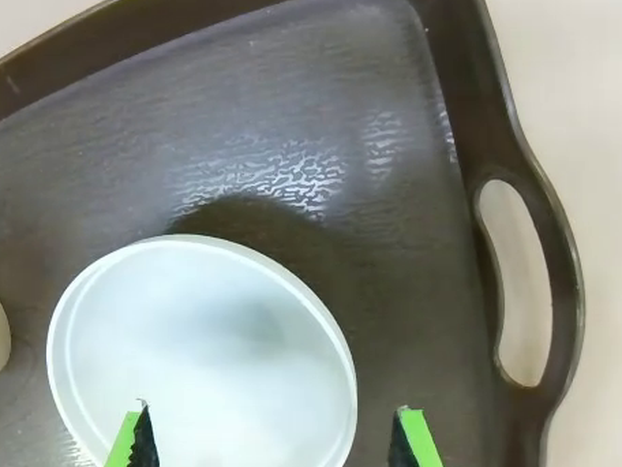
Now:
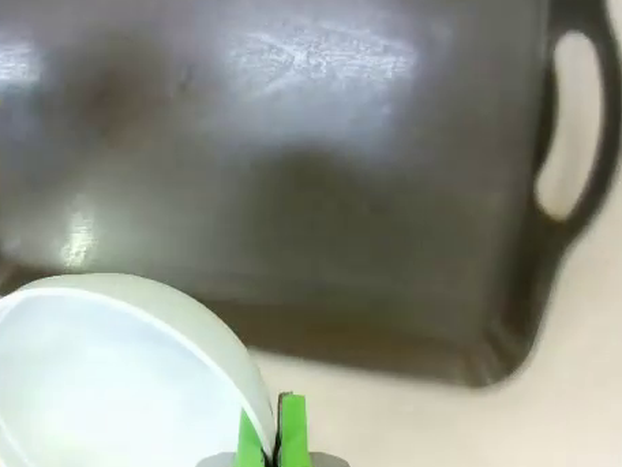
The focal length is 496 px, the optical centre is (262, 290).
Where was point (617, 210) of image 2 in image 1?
[592, 343]
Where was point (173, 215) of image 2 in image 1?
out of view
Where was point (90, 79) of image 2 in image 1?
[12, 355]
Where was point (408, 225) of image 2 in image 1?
[371, 436]
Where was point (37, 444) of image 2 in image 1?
out of view
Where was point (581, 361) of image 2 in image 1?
out of view
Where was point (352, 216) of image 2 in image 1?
hidden
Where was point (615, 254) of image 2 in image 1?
[602, 384]
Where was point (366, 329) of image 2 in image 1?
out of view
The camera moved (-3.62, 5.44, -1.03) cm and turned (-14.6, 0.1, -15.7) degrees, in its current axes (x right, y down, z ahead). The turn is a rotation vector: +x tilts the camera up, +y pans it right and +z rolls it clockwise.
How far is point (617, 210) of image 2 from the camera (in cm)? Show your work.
Match in image 1: (592, 343)
Lens distortion: too large to triangulate
Estimated depth ≈ 20.1 cm
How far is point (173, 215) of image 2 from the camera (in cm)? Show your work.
Match in image 1: out of view, so can't triangulate
Estimated depth ≈ 28.4 cm
